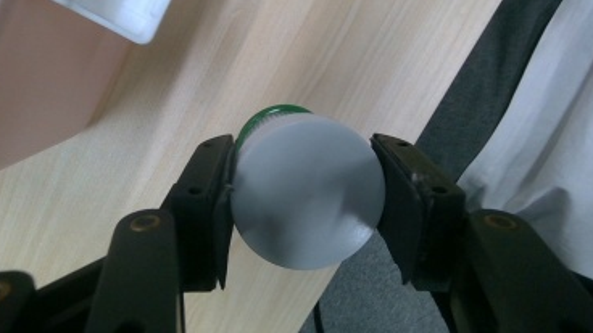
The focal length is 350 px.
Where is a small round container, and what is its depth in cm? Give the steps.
Pixel: (308, 197)
Opposite edges: (301, 269), (315, 117)
Apparent size = sqrt((315 - 301)**2 + (269 - 117)**2) = 153 px
Real size ~ 4.0 cm
Distance from the camera = focal length * real size / apparent size = 350 * 4.0 / 153 = 9.2 cm
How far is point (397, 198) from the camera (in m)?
0.085
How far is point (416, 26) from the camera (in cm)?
22.6
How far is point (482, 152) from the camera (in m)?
0.308
